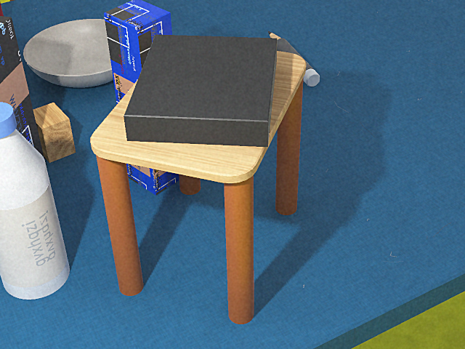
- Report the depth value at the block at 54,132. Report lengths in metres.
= 0.734
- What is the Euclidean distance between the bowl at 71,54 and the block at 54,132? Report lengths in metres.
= 0.216
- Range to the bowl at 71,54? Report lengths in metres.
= 0.917
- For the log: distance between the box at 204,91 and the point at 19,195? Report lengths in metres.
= 0.160
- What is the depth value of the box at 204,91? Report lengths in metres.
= 0.514
